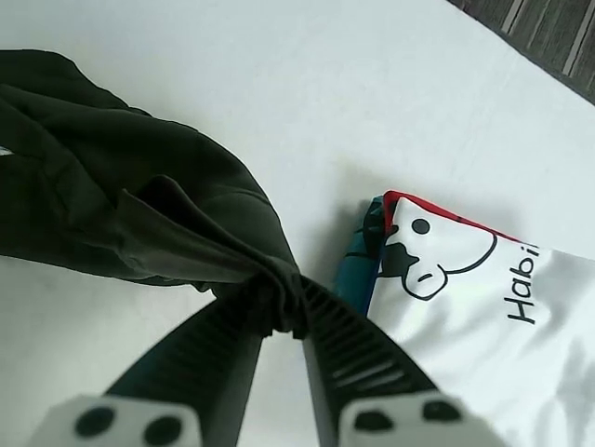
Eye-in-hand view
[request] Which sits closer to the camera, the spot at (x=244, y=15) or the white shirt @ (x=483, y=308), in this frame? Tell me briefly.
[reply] Going with the white shirt @ (x=483, y=308).
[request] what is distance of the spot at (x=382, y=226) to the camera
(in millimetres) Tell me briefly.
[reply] Looks like 302 mm.
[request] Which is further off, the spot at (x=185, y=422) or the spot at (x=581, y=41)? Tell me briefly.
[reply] That would be the spot at (x=581, y=41).
